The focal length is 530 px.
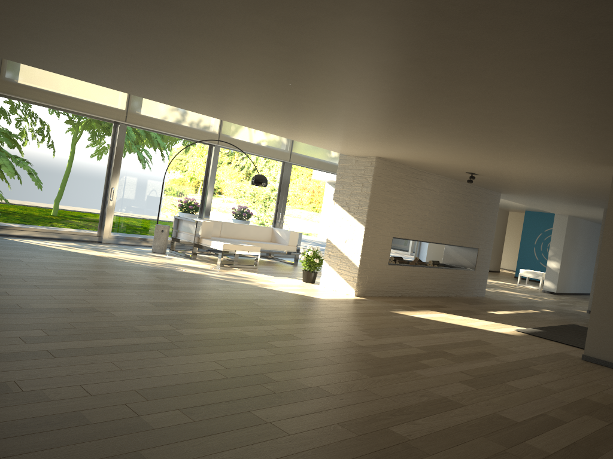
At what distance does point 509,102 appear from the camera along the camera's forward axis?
349cm

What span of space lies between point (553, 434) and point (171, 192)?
807 cm

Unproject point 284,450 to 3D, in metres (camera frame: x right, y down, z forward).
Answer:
(-0.10, 0.99, 2.29)

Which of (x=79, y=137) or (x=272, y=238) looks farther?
(x=272, y=238)

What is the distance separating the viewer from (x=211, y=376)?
10.2 feet

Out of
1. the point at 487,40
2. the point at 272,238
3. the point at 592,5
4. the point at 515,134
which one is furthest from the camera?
the point at 272,238

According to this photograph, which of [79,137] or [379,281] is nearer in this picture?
[379,281]

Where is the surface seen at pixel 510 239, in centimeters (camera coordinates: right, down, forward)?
(816, 69, 2126)

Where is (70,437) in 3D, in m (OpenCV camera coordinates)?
(-0.94, 0.86, 2.12)

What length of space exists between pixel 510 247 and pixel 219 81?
19.3 metres

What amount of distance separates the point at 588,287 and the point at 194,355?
13768mm

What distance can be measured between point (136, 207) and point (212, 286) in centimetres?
377

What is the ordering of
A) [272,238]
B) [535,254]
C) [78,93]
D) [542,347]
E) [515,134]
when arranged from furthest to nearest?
[535,254] > [272,238] > [78,93] > [542,347] > [515,134]

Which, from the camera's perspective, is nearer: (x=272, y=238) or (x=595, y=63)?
(x=595, y=63)

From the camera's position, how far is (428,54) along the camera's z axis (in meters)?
2.79

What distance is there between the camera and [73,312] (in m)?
4.09

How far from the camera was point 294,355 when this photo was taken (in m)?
3.83

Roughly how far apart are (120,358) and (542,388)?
3.02 m

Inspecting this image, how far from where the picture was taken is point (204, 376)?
3091 millimetres

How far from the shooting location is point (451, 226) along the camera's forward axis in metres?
8.82

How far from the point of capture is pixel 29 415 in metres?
2.25

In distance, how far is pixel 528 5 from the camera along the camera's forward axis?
2053 mm

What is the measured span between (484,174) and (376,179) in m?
1.53
